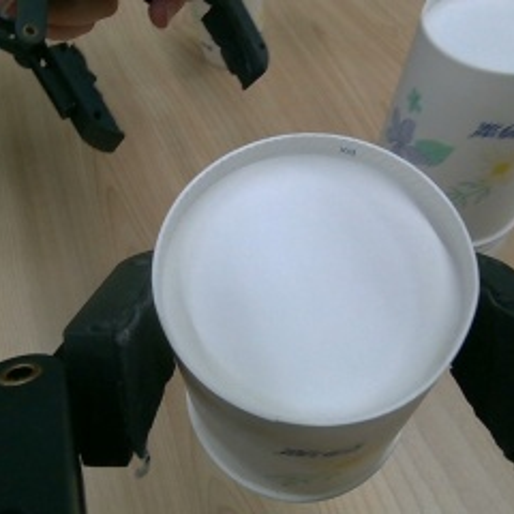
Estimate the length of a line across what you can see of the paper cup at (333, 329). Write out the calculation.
Actual span ≈ 5.2 cm
Opposite edges: (166, 219), (427, 391)
Apparent span = √((427 - 166)² + (391 - 219)²) = 313 px
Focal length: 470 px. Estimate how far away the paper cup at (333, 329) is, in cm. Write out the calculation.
Distance from the camera = focal length × actual span / apparent span = 470 × 5.2 / 313 = 7.8 cm
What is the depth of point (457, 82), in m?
0.15
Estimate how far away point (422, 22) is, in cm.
15.4
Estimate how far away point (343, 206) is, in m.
0.09
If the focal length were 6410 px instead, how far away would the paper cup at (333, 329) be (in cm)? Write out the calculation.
Distance from the camera = focal length × actual span / apparent span = 6410 × 5.2 / 313 = 106.5 cm
